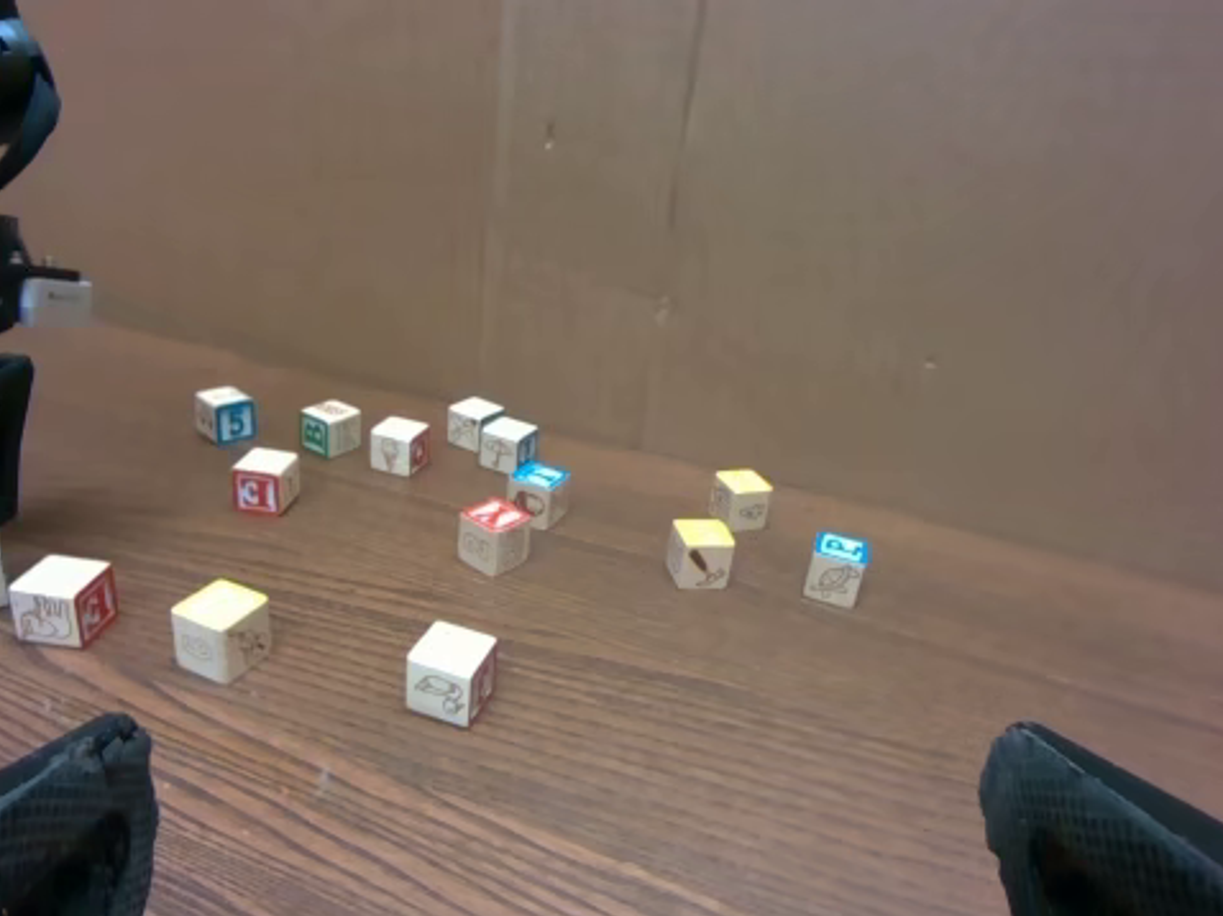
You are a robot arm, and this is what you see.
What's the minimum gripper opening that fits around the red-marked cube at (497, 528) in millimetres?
The span of the red-marked cube at (497, 528) from edge to edge is 39 millimetres.

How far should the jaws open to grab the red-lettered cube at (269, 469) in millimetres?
Measured across, the red-lettered cube at (269, 469) comes to 37 millimetres.

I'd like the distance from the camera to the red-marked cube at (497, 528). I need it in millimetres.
The red-marked cube at (497, 528) lies at roughly 461 millimetres from the camera.

